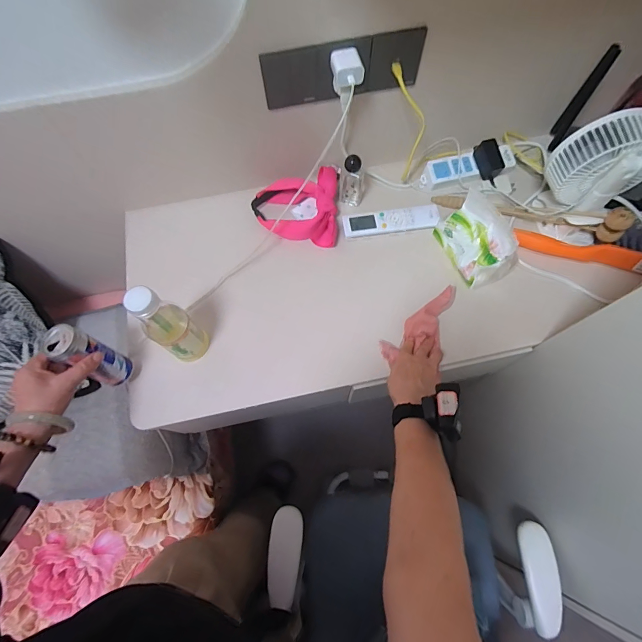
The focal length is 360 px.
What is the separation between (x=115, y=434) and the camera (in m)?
0.780

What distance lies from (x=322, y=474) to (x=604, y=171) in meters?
1.083

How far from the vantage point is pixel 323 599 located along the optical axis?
75.5 centimetres

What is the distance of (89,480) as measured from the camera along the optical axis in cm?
83.8

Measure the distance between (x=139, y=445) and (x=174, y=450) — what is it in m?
0.076

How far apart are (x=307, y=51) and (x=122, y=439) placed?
81.4cm

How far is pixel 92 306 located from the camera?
1014 millimetres

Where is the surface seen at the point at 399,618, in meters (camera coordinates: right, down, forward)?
(0.064, 0.242, 0.295)

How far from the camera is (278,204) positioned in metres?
0.762

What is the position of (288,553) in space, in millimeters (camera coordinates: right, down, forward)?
(-64, 453, 706)

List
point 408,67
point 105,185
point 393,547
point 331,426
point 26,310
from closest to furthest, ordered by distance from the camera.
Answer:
point 393,547 → point 408,67 → point 26,310 → point 105,185 → point 331,426

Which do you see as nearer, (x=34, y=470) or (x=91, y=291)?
(x=34, y=470)

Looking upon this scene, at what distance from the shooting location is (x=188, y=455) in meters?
0.839

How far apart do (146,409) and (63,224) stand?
555 millimetres

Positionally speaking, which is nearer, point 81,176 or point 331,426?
point 81,176

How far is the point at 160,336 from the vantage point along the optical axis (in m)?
0.557

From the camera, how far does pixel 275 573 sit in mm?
687

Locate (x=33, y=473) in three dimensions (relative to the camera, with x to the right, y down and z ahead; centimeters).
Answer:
(-61.9, 32.8, 78.1)

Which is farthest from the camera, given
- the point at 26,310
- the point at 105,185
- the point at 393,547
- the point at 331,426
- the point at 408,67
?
the point at 331,426

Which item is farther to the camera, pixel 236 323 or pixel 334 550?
pixel 334 550

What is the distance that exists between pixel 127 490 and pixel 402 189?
93.2 cm

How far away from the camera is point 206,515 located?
833 mm

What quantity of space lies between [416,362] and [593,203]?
437 millimetres
